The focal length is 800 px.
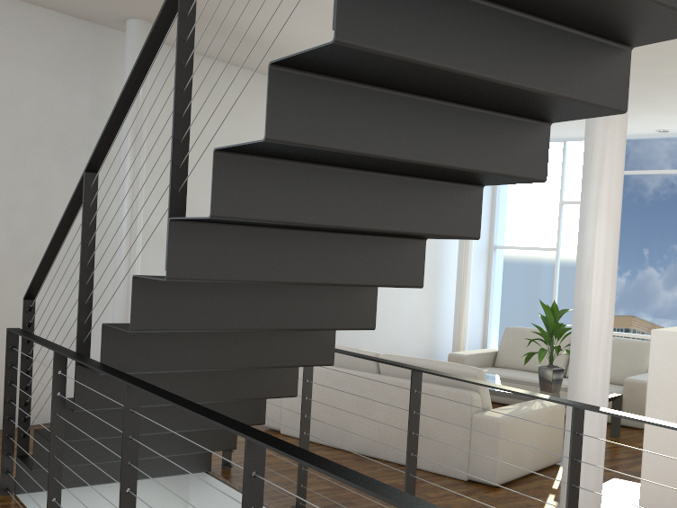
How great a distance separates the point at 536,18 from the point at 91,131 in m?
3.57

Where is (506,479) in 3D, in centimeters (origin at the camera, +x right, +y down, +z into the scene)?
(83, 111, 391)

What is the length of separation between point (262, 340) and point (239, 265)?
675 millimetres

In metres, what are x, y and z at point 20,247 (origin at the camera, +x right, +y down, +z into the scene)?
(-1.81, -0.04, 4.50)

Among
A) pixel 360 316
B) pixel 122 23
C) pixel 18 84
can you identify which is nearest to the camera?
pixel 360 316

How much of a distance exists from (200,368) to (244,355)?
17 centimetres

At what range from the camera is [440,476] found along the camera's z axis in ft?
13.1

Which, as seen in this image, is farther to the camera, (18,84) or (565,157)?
(565,157)

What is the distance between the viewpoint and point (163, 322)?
94.2 inches

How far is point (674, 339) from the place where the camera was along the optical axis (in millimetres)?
3421

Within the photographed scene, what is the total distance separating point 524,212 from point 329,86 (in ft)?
23.4

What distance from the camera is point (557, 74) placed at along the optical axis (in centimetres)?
191

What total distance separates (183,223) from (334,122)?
0.56 metres

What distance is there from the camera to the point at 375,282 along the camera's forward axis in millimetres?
2551

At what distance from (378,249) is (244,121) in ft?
11.6

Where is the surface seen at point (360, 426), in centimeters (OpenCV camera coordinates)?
(12, 95, 436)

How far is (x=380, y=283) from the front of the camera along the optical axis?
8.41 feet

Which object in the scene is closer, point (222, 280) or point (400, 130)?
point (400, 130)

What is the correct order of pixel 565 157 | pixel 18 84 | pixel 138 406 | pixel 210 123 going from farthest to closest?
1. pixel 565 157
2. pixel 210 123
3. pixel 18 84
4. pixel 138 406

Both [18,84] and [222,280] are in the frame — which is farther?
[18,84]

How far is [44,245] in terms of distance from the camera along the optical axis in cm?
462

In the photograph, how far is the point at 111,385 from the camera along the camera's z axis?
281 centimetres

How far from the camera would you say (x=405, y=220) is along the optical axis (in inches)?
90.2
